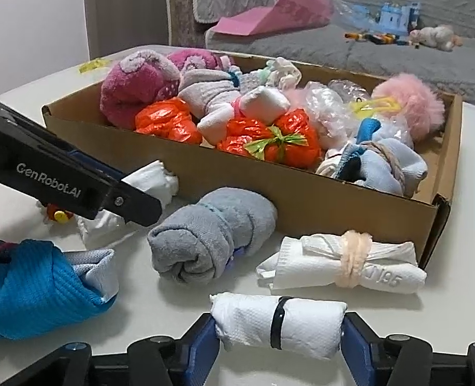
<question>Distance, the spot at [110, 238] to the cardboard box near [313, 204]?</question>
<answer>roughly 12.3 centimetres</answer>
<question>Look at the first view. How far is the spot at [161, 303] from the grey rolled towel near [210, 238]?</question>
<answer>roughly 4.4 centimetres</answer>
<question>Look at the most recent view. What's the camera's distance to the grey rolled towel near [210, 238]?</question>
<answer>roughly 17.4 centimetres</answer>
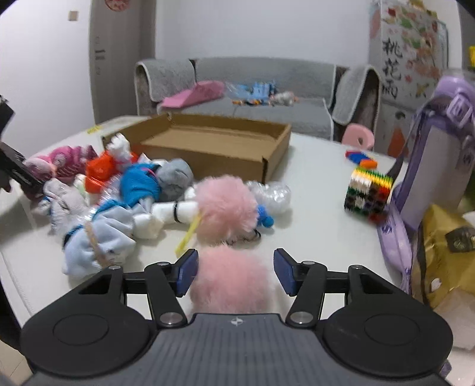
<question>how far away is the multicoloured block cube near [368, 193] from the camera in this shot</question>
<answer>roughly 22.1 centimetres</answer>
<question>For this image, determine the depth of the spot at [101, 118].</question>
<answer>roughly 155.4 centimetres</answer>
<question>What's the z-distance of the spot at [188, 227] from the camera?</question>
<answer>roughly 23.1 centimetres</answer>
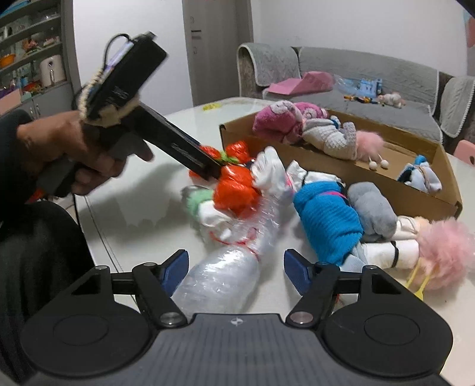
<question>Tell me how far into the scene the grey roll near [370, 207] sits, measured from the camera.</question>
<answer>roughly 14.1 centimetres</answer>
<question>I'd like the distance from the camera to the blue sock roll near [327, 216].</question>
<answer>roughly 13.5 centimetres</answer>
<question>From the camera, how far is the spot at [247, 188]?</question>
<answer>roughly 15.4 centimetres</answer>
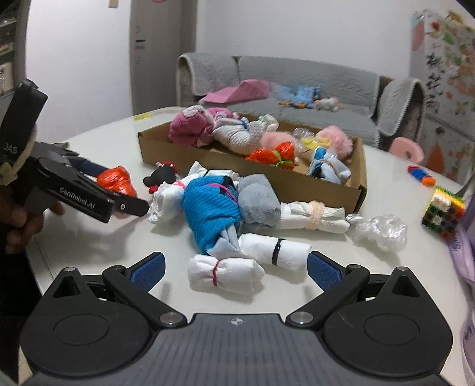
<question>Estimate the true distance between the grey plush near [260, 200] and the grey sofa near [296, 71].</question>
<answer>roughly 168.9 centimetres</answer>
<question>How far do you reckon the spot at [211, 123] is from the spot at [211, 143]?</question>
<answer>roughly 4.6 centimetres</answer>
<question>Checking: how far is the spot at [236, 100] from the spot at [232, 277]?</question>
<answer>roughly 135.3 centimetres</answer>
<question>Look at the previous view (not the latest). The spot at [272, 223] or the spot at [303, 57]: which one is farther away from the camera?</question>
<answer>the spot at [303, 57]</answer>
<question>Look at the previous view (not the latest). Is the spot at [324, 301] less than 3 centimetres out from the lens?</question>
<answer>no</answer>
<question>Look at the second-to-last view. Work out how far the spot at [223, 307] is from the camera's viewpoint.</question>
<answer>roughly 10.2 centimetres</answer>
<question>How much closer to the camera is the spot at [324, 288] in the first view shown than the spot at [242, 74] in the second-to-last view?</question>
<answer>116.1 centimetres</answer>
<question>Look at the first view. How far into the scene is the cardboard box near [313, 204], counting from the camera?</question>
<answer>roughly 20.2 centimetres</answer>
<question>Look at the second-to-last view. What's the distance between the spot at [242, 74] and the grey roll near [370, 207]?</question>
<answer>roughly 150.2 centimetres</answer>
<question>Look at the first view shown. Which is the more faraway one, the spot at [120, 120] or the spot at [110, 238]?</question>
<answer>the spot at [120, 120]</answer>
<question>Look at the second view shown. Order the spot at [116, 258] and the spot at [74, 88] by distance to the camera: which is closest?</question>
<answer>the spot at [116, 258]</answer>
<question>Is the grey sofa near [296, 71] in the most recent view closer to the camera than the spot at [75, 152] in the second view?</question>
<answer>no</answer>
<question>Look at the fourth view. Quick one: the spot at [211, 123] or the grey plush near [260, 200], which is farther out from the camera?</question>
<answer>the spot at [211, 123]</answer>
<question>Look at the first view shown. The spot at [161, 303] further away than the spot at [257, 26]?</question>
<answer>no</answer>
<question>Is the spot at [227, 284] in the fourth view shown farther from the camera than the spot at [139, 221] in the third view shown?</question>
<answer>no</answer>
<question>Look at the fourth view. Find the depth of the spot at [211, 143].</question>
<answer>roughly 39.1 centimetres</answer>
